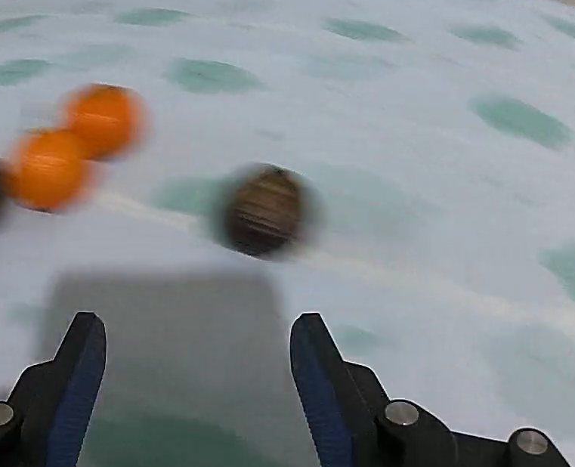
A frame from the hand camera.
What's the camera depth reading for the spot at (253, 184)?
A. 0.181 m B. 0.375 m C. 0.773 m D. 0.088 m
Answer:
A. 0.181 m
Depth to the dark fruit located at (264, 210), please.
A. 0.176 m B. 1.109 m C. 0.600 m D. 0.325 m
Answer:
A. 0.176 m
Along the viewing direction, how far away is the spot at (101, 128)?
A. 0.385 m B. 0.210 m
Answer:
B. 0.210 m
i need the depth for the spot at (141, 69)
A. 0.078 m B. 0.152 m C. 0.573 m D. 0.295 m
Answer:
D. 0.295 m
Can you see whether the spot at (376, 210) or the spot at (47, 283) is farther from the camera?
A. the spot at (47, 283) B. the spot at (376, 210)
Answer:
B. the spot at (376, 210)
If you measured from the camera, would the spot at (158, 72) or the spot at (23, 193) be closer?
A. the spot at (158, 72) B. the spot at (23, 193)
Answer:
B. the spot at (23, 193)
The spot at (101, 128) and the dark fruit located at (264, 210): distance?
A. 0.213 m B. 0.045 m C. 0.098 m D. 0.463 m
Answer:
C. 0.098 m
